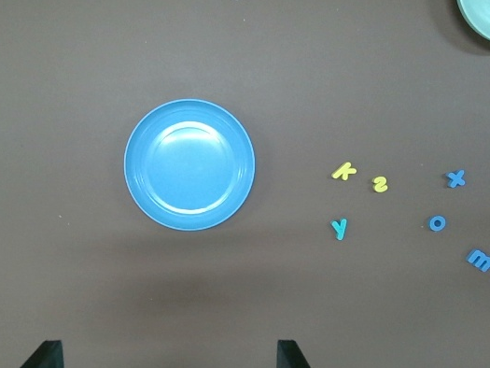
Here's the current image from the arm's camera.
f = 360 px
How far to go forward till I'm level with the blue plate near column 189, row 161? 409 mm
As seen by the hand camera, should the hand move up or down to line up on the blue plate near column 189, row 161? up
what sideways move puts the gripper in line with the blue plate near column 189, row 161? 3 mm to the right
